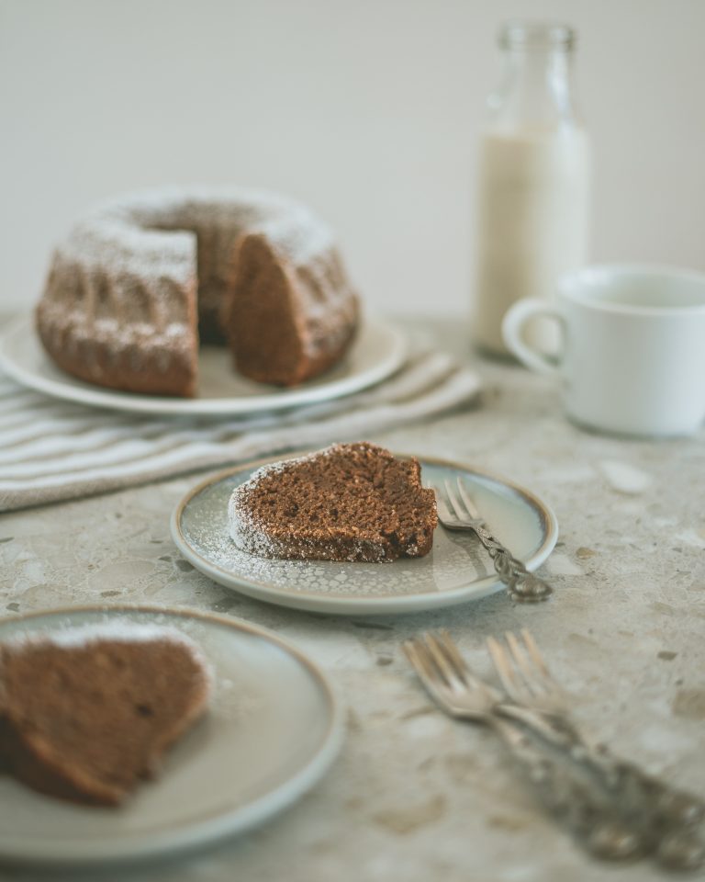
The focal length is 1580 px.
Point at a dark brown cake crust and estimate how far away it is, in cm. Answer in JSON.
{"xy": [195, 292], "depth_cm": 97.9}
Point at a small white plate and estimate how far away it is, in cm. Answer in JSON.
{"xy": [367, 581], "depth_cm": 66.3}
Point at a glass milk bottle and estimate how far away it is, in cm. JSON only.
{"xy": [530, 182], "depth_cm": 98.5}
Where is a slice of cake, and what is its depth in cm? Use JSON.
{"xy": [335, 507], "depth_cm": 70.1}
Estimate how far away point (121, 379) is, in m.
0.907
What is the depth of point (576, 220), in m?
1.001
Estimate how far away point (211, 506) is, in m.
0.726
